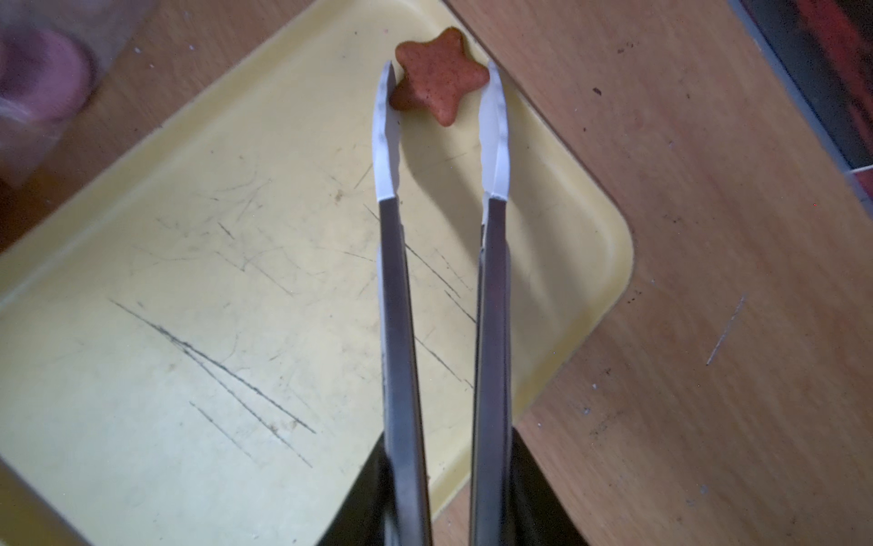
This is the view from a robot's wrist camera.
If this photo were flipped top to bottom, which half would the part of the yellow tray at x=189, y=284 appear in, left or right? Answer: left
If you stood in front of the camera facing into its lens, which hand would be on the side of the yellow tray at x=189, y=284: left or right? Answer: right
